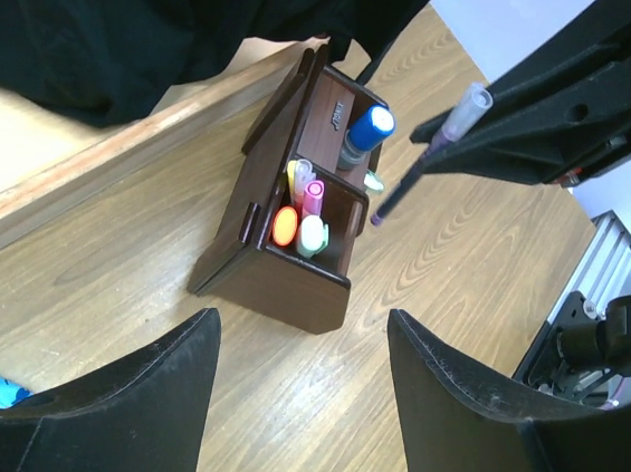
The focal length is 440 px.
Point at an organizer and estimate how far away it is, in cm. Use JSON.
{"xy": [303, 122], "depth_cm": 32.4}
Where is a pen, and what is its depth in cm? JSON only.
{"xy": [477, 102], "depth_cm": 21.7}
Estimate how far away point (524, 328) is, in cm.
58.7
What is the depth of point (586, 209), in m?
0.789
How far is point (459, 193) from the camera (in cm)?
60.4
